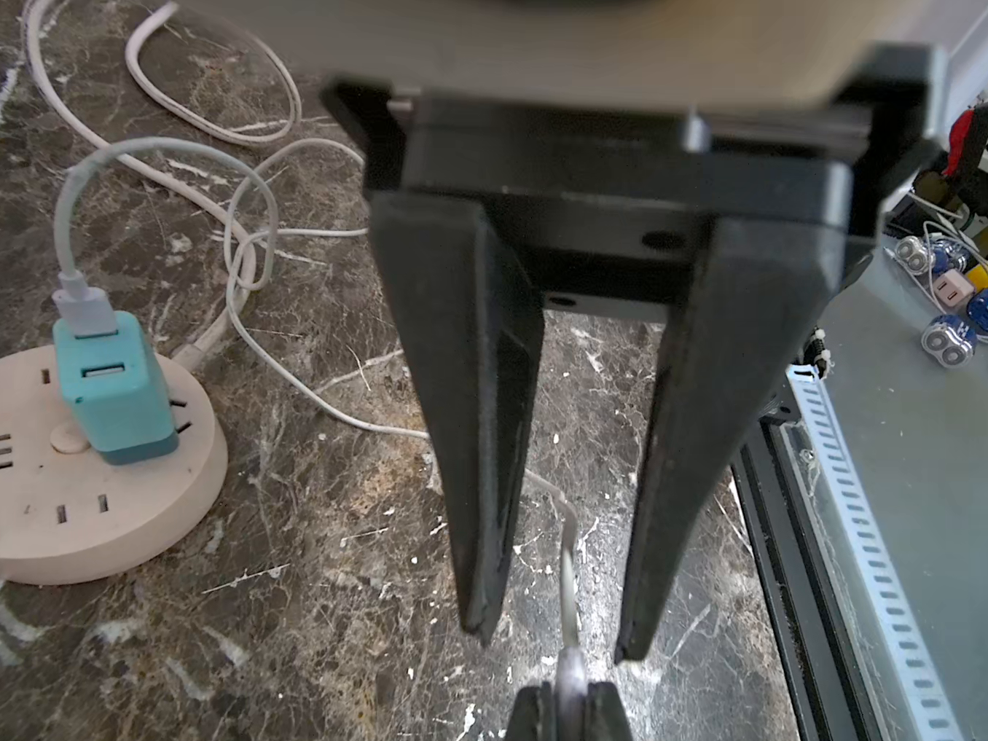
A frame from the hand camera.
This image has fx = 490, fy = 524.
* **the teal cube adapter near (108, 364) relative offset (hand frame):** left 174 millimeters, up 24 millimeters, forward 114 millimeters
